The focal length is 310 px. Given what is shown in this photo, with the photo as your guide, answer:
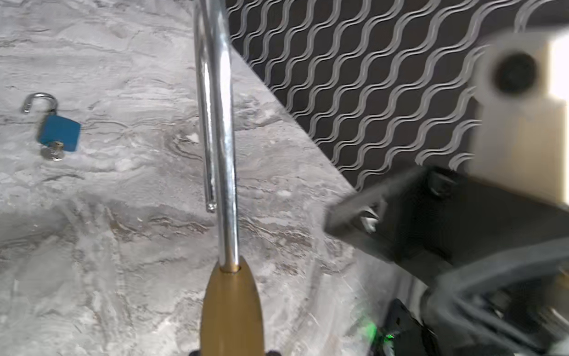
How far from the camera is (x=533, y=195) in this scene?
0.574 ft

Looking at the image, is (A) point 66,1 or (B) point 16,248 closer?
(B) point 16,248

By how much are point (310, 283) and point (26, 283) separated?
1.150ft

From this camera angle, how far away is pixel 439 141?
25.39 inches

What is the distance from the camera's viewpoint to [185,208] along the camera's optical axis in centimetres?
38.8

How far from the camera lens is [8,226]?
24.9cm

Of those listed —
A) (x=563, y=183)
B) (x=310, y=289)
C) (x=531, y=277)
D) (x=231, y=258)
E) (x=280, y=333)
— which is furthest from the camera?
(x=310, y=289)

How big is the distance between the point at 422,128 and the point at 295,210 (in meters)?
0.307

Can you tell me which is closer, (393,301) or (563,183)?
(563,183)

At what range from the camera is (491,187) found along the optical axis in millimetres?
188

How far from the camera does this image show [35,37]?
38.1 cm

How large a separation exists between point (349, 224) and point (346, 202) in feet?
0.047

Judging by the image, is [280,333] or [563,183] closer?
[563,183]

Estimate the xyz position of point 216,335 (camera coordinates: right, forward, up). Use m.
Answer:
(-0.017, 0.073, -0.037)

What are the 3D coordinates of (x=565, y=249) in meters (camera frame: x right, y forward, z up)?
(0.112, 0.143, -0.028)

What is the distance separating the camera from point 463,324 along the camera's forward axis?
14.3 centimetres

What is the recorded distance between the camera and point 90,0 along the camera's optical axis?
0.495m

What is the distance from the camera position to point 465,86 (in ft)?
1.965

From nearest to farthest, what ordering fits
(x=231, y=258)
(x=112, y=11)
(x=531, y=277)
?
1. (x=231, y=258)
2. (x=531, y=277)
3. (x=112, y=11)

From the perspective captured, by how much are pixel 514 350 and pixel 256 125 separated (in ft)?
1.652

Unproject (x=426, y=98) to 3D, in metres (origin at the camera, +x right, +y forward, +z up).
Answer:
(0.259, 0.632, 0.136)

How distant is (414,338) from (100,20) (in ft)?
2.169

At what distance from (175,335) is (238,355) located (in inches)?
10.66
